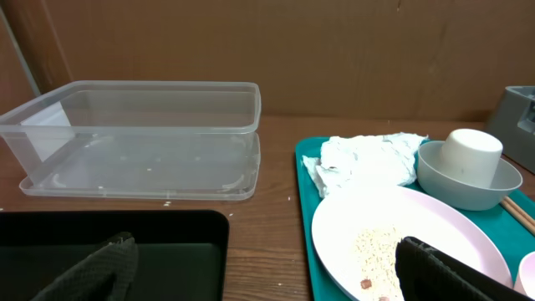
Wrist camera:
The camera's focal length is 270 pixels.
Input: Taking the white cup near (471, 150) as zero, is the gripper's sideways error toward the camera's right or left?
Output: left
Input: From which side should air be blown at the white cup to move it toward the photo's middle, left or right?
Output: right
